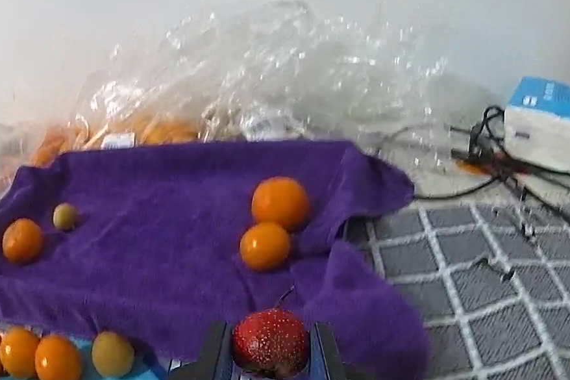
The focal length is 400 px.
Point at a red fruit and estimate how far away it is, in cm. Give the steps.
Location: (269, 342)
Endpoints: (270, 309), (270, 378)
Span in the image = 378 - 309 = 69 px
True span ≈ 2.0 cm
Depth = focal length · true span / span in the image = 400 · 2.0 / 69 = 11.6 cm
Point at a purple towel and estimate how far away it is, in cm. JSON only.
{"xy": [164, 245], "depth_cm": 30.5}
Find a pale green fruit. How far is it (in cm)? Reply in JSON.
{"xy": [65, 215], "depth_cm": 33.7}
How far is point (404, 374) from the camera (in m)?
0.18
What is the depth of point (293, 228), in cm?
29.0
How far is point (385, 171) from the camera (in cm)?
32.6
